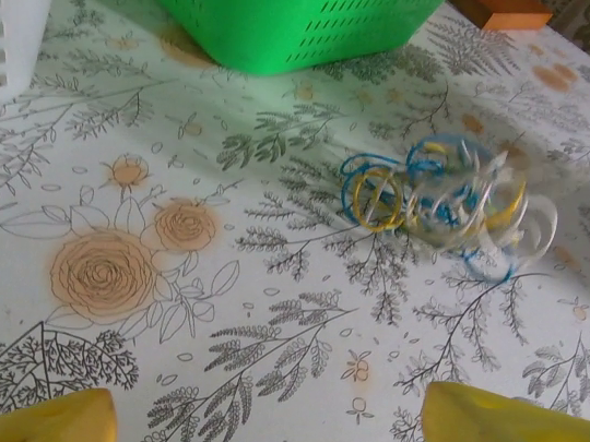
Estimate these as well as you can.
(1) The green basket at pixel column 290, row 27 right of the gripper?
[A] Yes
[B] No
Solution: A
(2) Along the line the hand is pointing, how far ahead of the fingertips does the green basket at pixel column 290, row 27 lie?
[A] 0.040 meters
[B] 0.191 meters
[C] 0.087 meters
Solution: B
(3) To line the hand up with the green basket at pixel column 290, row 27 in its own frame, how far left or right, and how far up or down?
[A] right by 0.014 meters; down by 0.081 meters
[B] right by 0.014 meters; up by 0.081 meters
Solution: B
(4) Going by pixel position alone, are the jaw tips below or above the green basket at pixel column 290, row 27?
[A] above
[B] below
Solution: B
